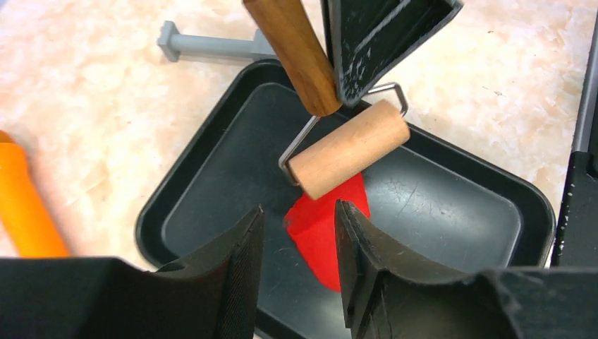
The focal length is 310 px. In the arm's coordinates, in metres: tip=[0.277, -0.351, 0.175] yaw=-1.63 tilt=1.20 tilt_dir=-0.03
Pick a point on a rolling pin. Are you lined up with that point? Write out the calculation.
Rolling pin: at (25, 218)
Spot straight below the gripper: (313, 240)
Error right in the image ≈ -0.265 m
Error up in the image ≈ 0.015 m
Image right, in the arm's axes = (cos(yaw), sin(yaw)) = (cos(-1.63), sin(-1.63)) = (-0.059, -0.998)
Image up, in the arm's axes = (-sin(yaw), cos(yaw)) = (0.998, -0.059)
Move = error right * image right + error up * image up = -0.265 * (-0.059, -0.998) + 0.015 * (0.998, -0.059) = (0.031, 0.264) m
Goal = tip + move = (0.277, -0.351) + (0.031, 0.264) = (0.308, -0.087) m
Distance to move = sqrt(0.031^2 + 0.264^2) = 0.266 m
Lined up (within 0.02 m)? 0.266 >= 0.02, so no
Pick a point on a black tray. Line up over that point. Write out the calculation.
Black tray: at (462, 211)
Spot straight below the gripper: (313, 240)
Error right in the image ≈ 0.150 m
Error up in the image ≈ 0.029 m
Image right, in the arm's axes = (cos(yaw), sin(yaw)) = (cos(-1.63), sin(-1.63)) = (-0.059, -0.998)
Image up, in the arm's axes = (-sin(yaw), cos(yaw)) = (0.998, -0.059)
Move = error right * image right + error up * image up = 0.150 * (-0.059, -0.998) + 0.029 * (0.998, -0.059) = (0.020, -0.151) m
Goal = tip + move = (0.277, -0.351) + (0.020, -0.151) = (0.297, -0.502) m
Distance to move = sqrt(0.020^2 + (-0.151)^2) = 0.152 m
Lined up already (within 0.02 m)? 0.152 >= 0.02, so no
